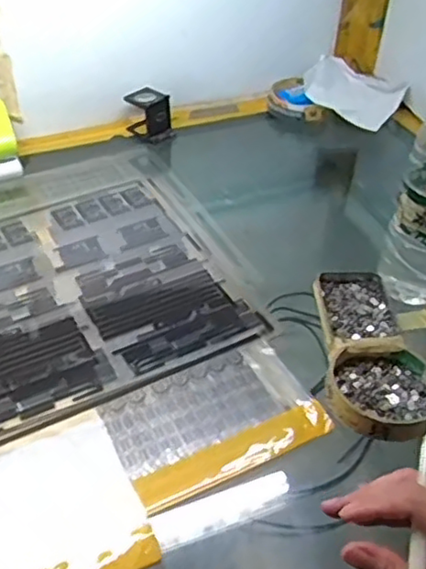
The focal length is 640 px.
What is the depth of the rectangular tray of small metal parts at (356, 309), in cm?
55.7
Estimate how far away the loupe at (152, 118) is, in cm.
79.3
